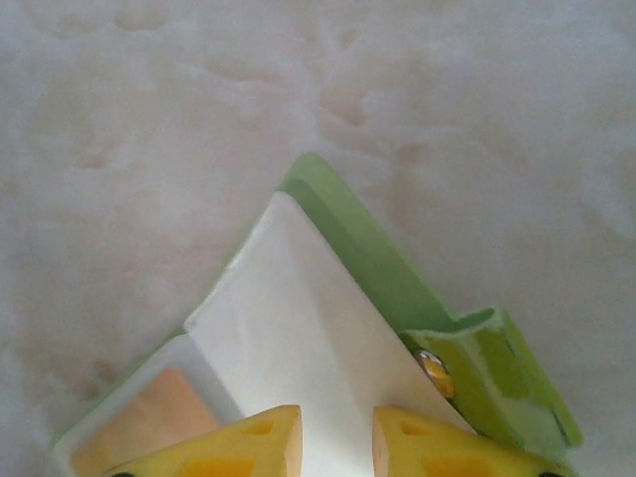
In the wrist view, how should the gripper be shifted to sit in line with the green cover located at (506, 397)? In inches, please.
That's 1.2 inches right and 0.5 inches up.
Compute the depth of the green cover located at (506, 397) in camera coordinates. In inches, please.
Maybe 3.2 inches.
